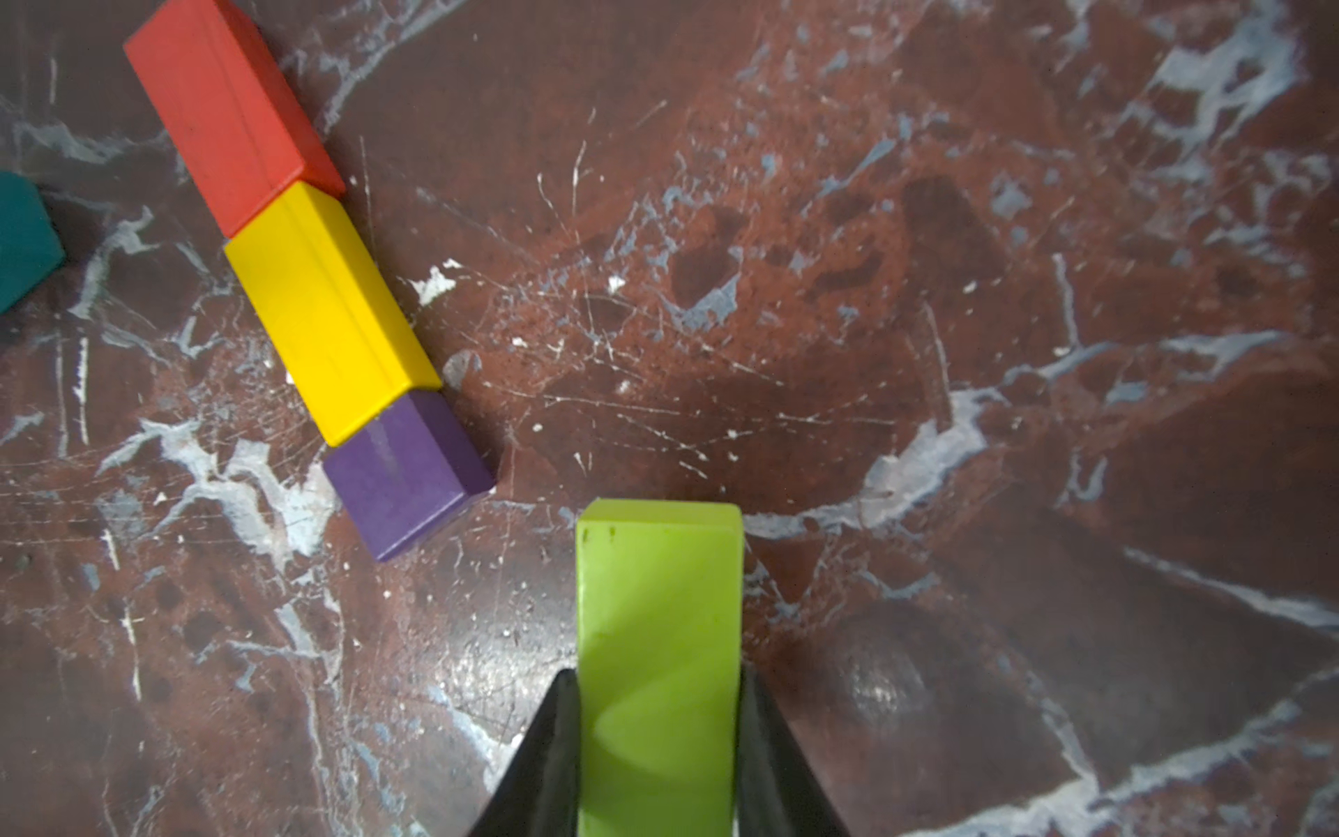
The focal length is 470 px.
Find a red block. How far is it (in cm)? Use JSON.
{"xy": [231, 116], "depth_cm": 12.3}
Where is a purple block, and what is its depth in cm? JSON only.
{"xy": [406, 475], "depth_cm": 11.7}
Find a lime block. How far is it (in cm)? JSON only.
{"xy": [660, 615], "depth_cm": 8.5}
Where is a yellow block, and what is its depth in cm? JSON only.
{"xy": [326, 311], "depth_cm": 12.0}
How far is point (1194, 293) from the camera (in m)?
0.10
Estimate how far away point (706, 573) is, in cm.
8.3
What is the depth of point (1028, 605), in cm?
10.9
